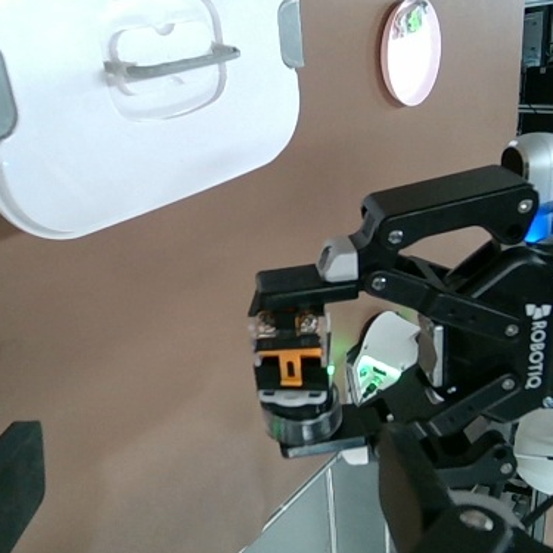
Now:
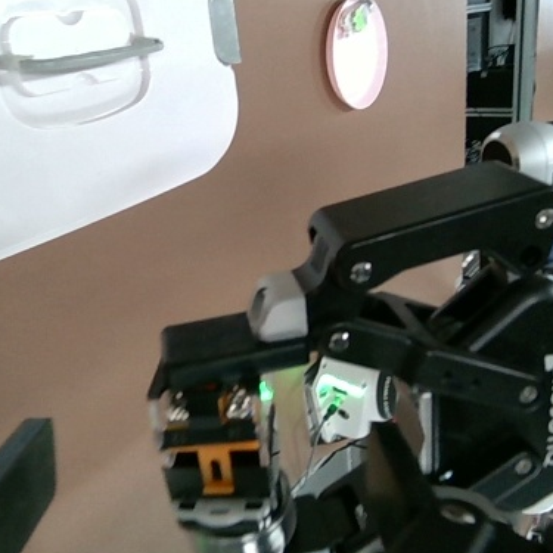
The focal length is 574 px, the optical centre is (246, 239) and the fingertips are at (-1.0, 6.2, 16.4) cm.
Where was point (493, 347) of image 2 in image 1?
[488, 295]
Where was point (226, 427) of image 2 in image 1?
[299, 338]
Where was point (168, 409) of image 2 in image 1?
[260, 324]
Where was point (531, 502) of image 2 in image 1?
[516, 416]
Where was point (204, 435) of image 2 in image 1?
[284, 343]
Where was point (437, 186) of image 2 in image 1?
[453, 181]
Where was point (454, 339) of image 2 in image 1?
[461, 289]
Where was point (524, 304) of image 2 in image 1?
[511, 266]
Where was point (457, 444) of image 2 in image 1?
[461, 366]
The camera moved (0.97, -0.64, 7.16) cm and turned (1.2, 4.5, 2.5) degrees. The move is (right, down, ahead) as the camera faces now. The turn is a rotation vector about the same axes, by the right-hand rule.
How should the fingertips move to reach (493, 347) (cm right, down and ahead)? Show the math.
Same point in image 1: (488, 295)
Lens distortion: small
Corrected for the turn = (488, 295) rotated by (-1.2, -4.5, -2.5) degrees = (439, 296)
Parallax in x = 439 - 493 = -54 px
Pixels from centre = 439 - 246 = 193 px
Depth = (focal length * move right - pixels from centre * move ahead) / parallax = (574 * 0.97 - 193 * 7.16) / (-54) = (556.78 - 1381.88) / (-54) = -825.1 / (-54) = 15.3 cm
Right of the camera = (x - centre x) * depth / focal length = (493 - 246) * 15.3 / 574 = 6.6 cm
Down from the camera = (y - centre y) * depth / focal length = (347 - 239) * 15.3 / 574 = 2.9 cm
Offset = (right, down, depth) - fingertips = (6.6, 2.9, 15.3) - (-1.0, 6.2, 16.4) = (7.6, -3.3, -1.1) cm
Would closing now pinch that exact spot? no
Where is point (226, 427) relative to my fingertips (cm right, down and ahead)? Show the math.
Same point in image 1: (299, 338)
Lens distortion: small
Corrected for the turn = (299, 338) rotated by (-1.2, -4.5, -2.5) degrees = (258, 349)
Parallax in y = 349 - 427 = -78 px
Pixels from centre = 349 - 239 = 110 px
Depth = (focal length * move down - pixels from centre * move ahead) / parallax = (574 * (-0.64) - 110 * 7.16) / (-78) = (-367.36 - 787.6) / (-78) = -1154.96 / (-78) = 14.8 cm
Right of the camera = (x - centre x) * depth / focal length = (226 - 246) * 14.8 / 574 = -0.5 cm
Down from the camera = (y - centre y) * depth / focal length = (427 - 239) * 14.8 / 574 = 4.8 cm
Offset = (right, down, depth) - fingertips = (-0.5, 4.8, 14.8) - (-1.0, 6.2, 16.4) = (0.5, -1.4, -1.6) cm
Would closing now pinch that exact spot? maybe
